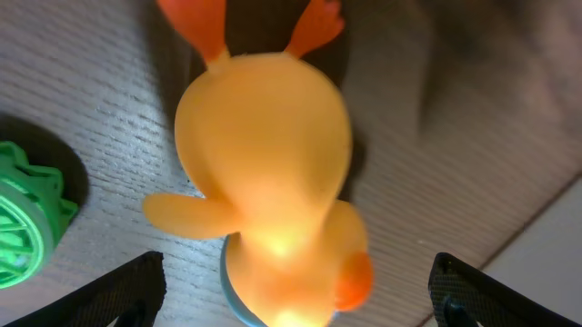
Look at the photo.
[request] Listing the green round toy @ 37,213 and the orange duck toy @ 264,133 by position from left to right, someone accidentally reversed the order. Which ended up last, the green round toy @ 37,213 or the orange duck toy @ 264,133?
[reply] the green round toy
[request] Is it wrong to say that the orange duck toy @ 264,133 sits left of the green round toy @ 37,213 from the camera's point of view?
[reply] yes
